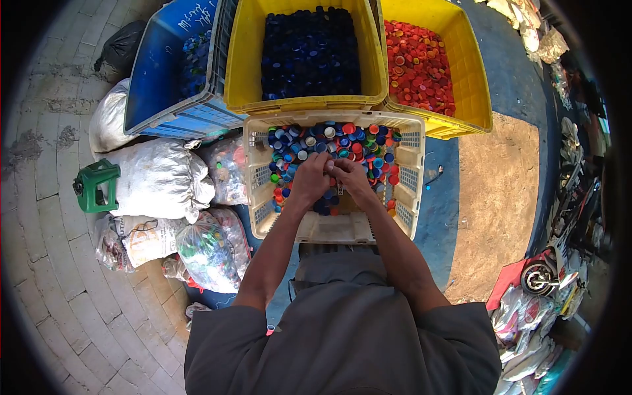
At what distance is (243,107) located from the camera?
0.456 meters

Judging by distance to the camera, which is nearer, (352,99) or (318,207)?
(352,99)

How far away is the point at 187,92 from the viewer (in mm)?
706

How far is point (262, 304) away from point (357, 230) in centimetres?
35.1

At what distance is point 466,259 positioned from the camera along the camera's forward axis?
1257 millimetres

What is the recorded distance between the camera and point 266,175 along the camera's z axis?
0.652 metres

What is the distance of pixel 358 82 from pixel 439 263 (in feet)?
4.587

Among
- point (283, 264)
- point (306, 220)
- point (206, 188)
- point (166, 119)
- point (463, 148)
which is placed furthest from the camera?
point (463, 148)

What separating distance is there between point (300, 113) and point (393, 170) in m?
0.362

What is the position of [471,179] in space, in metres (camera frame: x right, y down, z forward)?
(1.260, -0.146, 1.190)

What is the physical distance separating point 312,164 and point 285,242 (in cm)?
16.8

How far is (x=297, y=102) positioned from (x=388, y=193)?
43.6cm

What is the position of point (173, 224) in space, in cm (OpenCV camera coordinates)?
(-92.5, 17.9, 114.4)

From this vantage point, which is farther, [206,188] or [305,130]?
[206,188]

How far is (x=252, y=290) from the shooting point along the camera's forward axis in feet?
1.112

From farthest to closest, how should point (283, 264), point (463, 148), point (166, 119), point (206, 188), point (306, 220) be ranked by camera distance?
point (463, 148) > point (206, 188) > point (306, 220) > point (166, 119) > point (283, 264)

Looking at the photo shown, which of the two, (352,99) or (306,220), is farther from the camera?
(306,220)

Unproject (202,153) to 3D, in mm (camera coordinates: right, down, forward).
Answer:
(-645, -268, 1071)

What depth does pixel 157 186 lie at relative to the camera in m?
0.697

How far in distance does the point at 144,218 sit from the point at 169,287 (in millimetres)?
863

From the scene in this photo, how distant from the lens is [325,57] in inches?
23.47

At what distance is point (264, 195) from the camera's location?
2.028 feet

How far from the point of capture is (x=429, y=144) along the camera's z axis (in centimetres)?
120.0
